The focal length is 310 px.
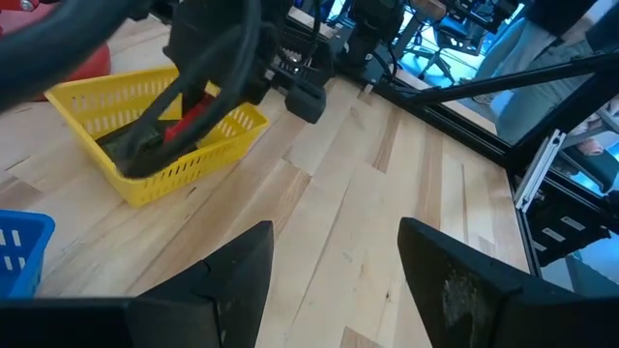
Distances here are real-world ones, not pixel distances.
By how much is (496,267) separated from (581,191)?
0.73m

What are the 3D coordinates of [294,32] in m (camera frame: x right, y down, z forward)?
(-0.029, -0.241, 0.519)

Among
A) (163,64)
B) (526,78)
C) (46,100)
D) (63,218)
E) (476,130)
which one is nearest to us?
(63,218)

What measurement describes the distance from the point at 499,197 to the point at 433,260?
1.710 feet

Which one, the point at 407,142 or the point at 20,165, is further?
the point at 407,142

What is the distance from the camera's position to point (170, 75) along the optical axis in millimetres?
317

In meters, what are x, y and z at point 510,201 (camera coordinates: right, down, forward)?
(0.335, 0.042, 0.524)

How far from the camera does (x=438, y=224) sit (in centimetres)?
41.1

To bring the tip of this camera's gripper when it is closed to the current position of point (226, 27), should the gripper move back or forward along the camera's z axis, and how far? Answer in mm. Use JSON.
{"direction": "forward", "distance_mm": 83}

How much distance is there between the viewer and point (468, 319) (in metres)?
0.07

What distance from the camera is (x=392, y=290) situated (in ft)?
1.03

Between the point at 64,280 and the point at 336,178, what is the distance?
0.911 ft

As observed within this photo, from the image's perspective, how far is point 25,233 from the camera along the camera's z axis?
0.593 ft

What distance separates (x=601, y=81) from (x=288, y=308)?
0.56 m

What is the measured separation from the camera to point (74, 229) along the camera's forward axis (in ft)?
0.78

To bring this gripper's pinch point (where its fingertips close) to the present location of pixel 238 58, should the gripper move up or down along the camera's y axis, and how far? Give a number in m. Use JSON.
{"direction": "up", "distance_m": 0.090}

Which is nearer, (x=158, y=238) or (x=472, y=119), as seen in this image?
(x=158, y=238)

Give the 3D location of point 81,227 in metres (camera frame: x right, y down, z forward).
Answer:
(-0.178, 0.039, 0.240)

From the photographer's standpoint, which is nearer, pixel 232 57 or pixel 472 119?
pixel 232 57

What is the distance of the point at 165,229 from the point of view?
0.869ft

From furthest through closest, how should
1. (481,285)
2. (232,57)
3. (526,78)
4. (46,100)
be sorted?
(526,78)
(46,100)
(232,57)
(481,285)

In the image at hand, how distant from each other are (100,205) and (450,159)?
1.652 ft

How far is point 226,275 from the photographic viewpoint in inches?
2.58

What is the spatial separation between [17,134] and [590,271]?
9.247ft

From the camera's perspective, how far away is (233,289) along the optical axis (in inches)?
2.59

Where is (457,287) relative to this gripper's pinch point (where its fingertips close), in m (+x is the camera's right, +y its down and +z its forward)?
(0.023, 0.006, -0.038)

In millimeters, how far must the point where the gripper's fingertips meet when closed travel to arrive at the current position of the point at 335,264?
210
